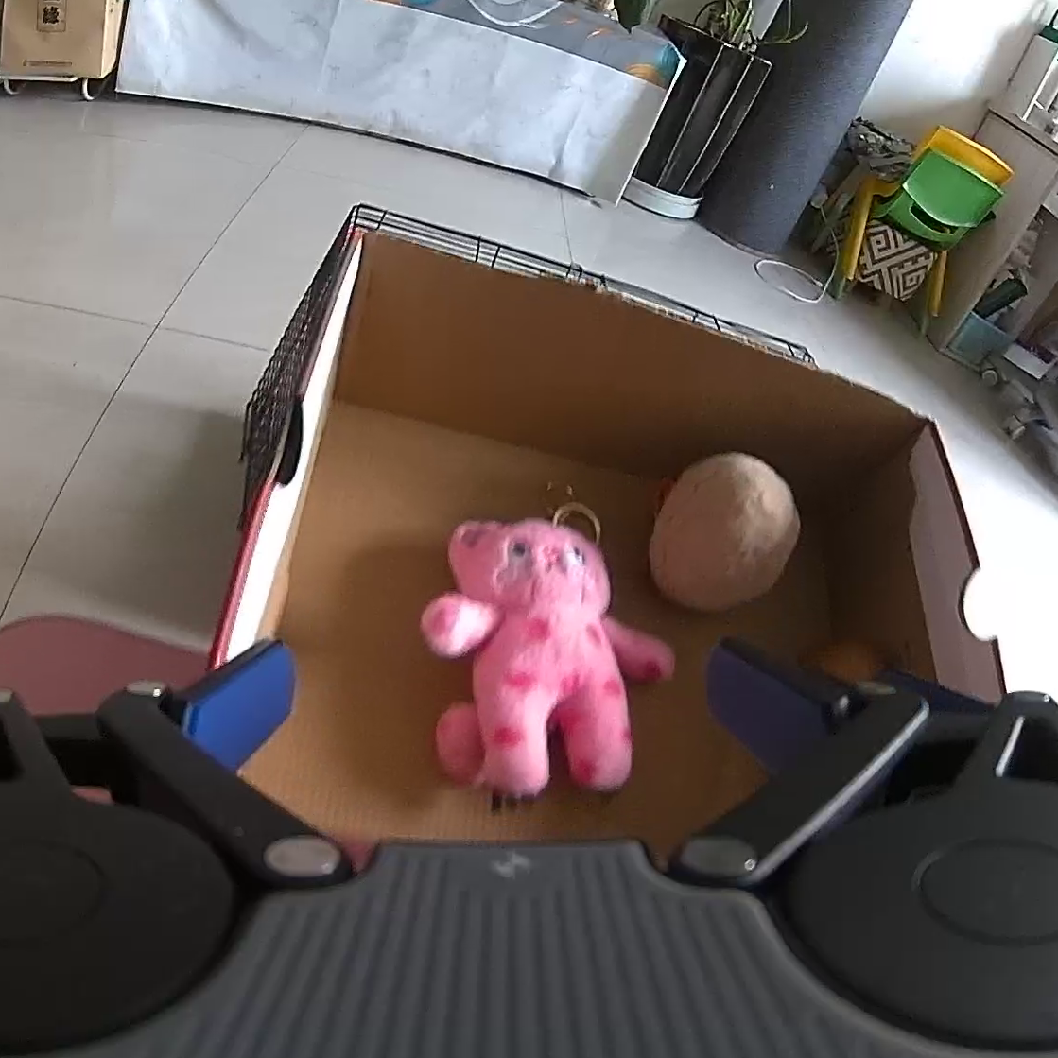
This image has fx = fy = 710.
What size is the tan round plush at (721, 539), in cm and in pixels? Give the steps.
Physical size ≈ 8.4 cm
Endpoints: (688, 609), (760, 460)
Apparent size = √((760 − 688)² + (609 − 460)²) = 165 px
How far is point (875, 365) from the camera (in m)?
1.442
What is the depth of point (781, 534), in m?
0.331
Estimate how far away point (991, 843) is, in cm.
5.2
